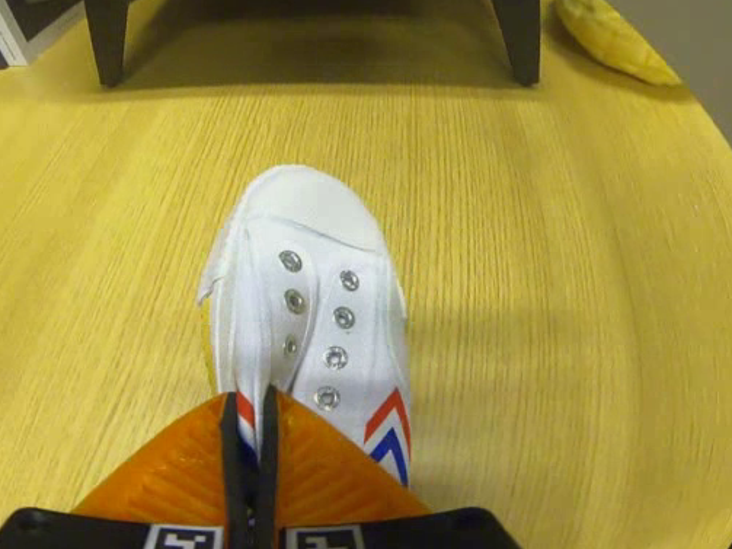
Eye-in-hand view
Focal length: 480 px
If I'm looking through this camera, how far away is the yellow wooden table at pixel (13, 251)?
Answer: Around 22.1 centimeters.
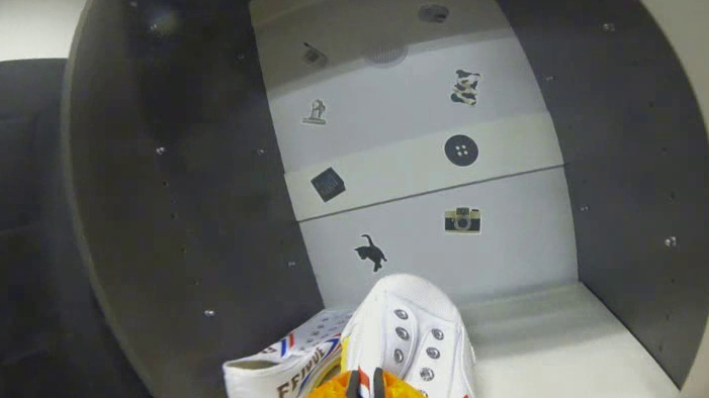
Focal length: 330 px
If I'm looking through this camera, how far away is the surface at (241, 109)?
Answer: Around 38.1 centimeters.
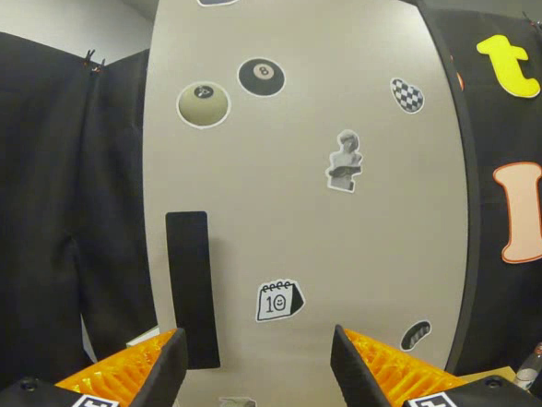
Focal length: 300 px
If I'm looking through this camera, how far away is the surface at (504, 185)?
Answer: Around 63.1 centimeters.
